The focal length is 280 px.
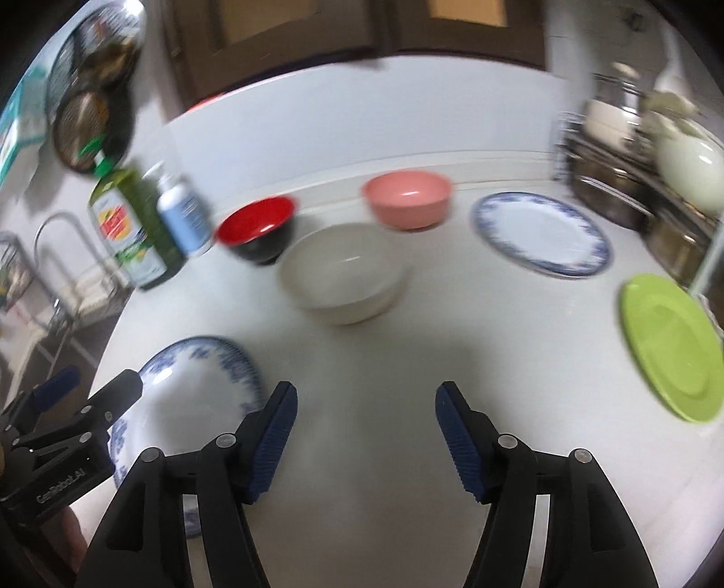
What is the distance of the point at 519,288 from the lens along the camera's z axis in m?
0.270

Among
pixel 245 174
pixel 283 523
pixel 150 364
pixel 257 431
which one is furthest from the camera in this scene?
pixel 245 174

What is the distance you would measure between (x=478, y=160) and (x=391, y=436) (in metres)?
0.479

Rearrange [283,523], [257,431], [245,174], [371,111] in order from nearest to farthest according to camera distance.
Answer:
[257,431] → [283,523] → [371,111] → [245,174]

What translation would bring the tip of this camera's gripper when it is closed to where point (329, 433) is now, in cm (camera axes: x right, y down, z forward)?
(-2.9, 5.8, 6.9)

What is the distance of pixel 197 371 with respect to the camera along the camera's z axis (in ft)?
0.804

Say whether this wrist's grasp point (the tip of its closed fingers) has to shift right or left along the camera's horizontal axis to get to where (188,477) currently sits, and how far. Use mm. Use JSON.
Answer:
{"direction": "left", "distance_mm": 50}

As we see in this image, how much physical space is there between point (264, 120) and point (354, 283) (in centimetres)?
30.7

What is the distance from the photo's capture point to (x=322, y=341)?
0.854 ft

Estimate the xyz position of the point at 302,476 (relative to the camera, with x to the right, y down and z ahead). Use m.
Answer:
(-0.047, 0.122, 0.177)

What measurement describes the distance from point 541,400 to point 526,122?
0.507m

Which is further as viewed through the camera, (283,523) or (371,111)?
(371,111)

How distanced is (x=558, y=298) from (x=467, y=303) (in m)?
0.108

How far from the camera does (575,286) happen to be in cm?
25.9

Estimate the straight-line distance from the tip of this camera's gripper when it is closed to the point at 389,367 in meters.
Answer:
0.105

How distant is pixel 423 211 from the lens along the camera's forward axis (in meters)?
0.323

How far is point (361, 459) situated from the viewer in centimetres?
18.2

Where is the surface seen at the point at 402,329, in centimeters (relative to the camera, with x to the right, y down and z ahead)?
(3.3, 1.7, 25.7)

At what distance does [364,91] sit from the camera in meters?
0.333

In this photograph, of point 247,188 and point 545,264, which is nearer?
point 545,264

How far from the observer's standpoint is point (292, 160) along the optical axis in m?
0.401

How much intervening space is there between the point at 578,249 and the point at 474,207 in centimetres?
17.5

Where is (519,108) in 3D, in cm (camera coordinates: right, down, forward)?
(28.5, -37.9, 35.9)

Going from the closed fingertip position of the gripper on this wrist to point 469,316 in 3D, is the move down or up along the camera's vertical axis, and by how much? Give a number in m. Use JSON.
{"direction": "up", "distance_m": 0.031}

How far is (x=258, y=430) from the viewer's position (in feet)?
0.251

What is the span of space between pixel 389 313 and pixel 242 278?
0.210 m

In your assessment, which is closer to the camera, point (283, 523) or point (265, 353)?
point (283, 523)
